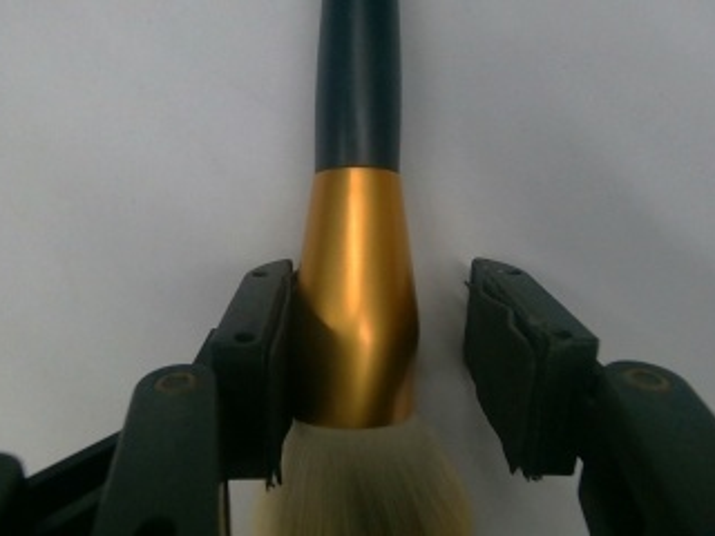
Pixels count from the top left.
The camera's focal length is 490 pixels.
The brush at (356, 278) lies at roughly 3.2 inches from the camera.
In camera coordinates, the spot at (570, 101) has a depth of 4.3 inches.
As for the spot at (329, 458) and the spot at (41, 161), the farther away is the spot at (41, 161).
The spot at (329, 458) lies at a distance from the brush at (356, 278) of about 1.2 inches.
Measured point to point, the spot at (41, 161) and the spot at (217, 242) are 1.8 inches apart.
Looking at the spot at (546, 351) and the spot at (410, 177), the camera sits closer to the spot at (546, 351).
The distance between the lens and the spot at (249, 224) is 4.3 inches.
